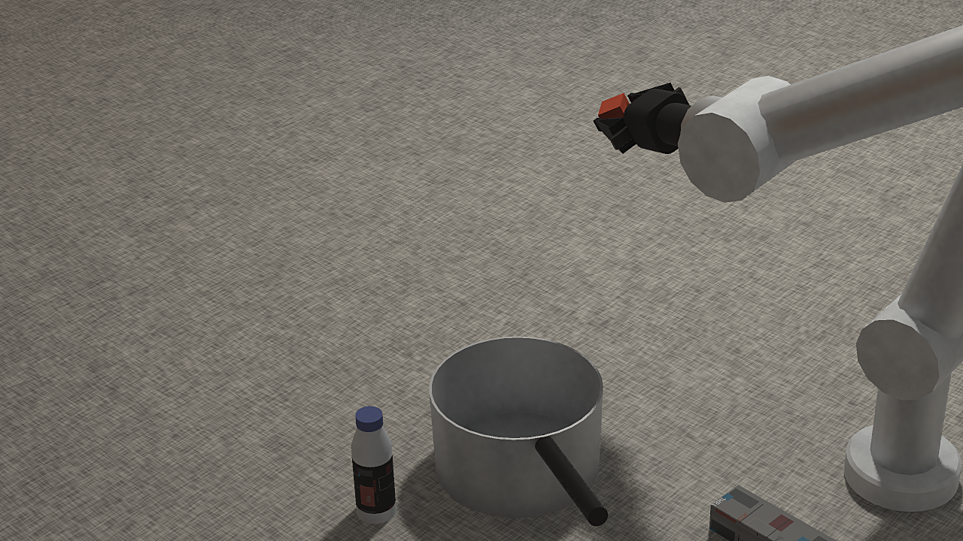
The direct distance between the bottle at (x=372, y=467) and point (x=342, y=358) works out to 0.3 m.
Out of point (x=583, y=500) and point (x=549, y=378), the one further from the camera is point (x=549, y=378).
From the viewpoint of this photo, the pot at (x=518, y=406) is 2.0 m away.
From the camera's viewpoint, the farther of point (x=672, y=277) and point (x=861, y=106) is point (x=672, y=277).
